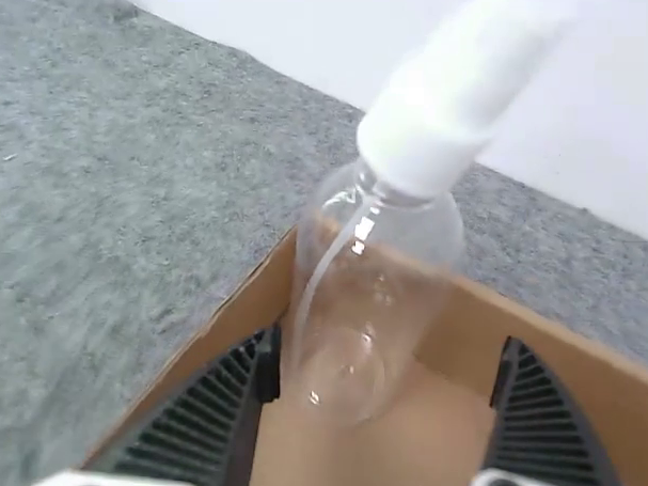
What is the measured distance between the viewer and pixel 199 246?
224 mm

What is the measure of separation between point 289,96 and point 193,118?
0.062 metres

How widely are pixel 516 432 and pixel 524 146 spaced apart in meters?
0.207

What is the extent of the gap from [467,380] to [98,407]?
138 millimetres

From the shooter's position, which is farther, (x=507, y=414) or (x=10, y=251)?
(x=10, y=251)

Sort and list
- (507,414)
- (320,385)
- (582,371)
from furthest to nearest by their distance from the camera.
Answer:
(320,385) → (582,371) → (507,414)

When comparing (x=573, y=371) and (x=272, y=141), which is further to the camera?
(x=272, y=141)

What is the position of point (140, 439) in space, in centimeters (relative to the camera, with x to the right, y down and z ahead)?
(-3.2, 3.4, 8.4)

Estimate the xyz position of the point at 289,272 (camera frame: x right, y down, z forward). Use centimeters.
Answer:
(-1.4, 1.2, 19.1)

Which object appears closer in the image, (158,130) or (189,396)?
(189,396)

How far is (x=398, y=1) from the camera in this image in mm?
247

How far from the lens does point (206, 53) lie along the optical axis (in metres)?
0.322

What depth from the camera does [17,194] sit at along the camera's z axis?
227 millimetres

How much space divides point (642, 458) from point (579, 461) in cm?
11.4

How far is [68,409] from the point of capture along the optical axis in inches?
6.82

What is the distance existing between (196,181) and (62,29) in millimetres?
165

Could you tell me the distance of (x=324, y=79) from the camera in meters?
0.302

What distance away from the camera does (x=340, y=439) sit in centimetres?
17.6

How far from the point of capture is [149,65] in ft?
1.001

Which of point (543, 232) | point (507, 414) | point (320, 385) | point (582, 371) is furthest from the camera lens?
point (543, 232)

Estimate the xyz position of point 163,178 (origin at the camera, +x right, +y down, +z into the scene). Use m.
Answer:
(-0.081, -0.033, 0.247)

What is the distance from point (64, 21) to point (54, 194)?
0.161 m

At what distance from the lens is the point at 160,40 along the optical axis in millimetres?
324
